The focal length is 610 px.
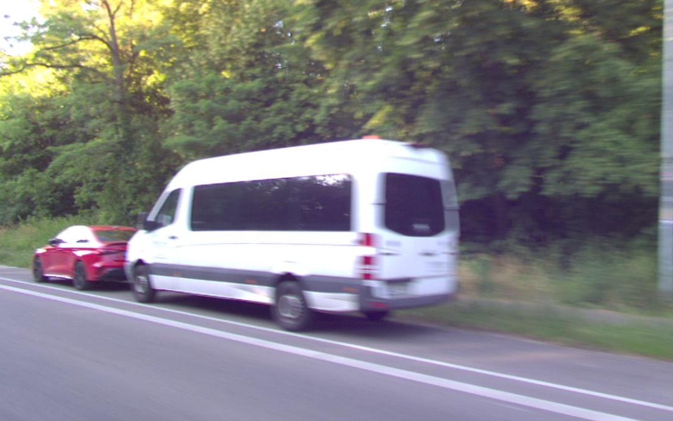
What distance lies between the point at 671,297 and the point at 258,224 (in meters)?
7.41

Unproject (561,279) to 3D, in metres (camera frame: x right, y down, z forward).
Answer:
(4.58, 1.36, 12.14)

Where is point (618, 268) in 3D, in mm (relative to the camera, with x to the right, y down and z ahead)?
(5704, 1147, 11994)

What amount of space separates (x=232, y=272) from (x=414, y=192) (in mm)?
3243

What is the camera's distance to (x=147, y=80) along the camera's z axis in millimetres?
35694

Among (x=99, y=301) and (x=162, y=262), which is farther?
(x=99, y=301)

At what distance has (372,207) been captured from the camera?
303 inches

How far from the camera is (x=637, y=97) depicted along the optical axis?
1215 cm

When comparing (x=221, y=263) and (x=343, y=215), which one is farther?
(x=221, y=263)

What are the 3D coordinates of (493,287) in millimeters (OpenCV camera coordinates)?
(2546, 1213, 9732)

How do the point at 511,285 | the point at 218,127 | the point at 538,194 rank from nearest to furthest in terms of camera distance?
the point at 511,285, the point at 538,194, the point at 218,127

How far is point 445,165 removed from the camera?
882cm

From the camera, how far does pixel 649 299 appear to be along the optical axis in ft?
34.5

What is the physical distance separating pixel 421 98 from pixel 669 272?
6327 mm

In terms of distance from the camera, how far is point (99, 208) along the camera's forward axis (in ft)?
123

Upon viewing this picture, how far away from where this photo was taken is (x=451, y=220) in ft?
28.7

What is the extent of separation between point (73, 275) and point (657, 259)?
39.9 feet

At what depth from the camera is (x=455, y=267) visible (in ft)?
28.8

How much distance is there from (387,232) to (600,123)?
28.0 ft

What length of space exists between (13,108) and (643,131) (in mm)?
38896

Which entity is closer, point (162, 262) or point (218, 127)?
point (162, 262)

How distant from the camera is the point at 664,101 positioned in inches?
468

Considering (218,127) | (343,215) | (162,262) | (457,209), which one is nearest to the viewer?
(343,215)
